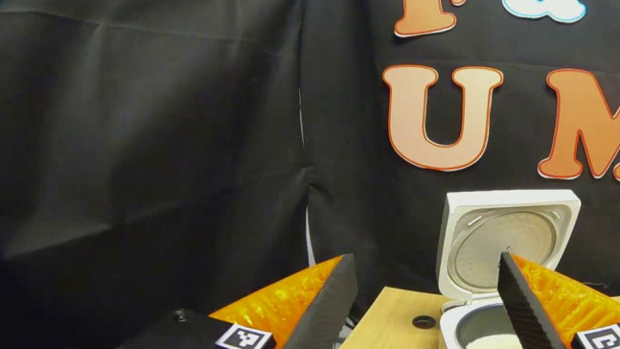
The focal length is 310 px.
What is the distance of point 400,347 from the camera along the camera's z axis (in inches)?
21.75

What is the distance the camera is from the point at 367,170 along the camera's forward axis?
915 mm

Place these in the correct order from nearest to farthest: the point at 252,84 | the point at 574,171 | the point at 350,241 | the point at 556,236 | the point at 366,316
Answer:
the point at 556,236, the point at 574,171, the point at 366,316, the point at 252,84, the point at 350,241

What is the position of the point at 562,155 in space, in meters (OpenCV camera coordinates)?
(0.575, -0.033, 0.532)

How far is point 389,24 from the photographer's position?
2.436 ft

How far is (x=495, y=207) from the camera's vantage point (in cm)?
36.9

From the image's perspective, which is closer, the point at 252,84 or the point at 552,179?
the point at 552,179

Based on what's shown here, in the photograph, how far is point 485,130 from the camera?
0.641 meters

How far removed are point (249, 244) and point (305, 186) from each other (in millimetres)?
290

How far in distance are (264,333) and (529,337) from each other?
0.092 metres

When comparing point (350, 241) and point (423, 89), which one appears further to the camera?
point (350, 241)

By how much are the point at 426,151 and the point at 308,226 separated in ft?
1.652

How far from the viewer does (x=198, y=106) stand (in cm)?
65.3

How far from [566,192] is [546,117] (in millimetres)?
302

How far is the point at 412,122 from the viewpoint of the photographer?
2.506 ft

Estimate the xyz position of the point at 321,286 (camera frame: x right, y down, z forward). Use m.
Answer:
(0.001, 0.055, 0.128)

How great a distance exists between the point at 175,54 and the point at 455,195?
2.040 feet

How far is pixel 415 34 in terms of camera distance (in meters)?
0.702

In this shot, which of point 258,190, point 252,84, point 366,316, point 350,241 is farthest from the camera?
point 350,241

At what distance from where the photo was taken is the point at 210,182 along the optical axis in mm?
714

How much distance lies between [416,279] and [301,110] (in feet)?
2.319

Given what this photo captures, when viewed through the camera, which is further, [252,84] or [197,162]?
[252,84]

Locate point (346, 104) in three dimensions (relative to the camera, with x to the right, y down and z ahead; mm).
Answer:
(103, -233, 886)
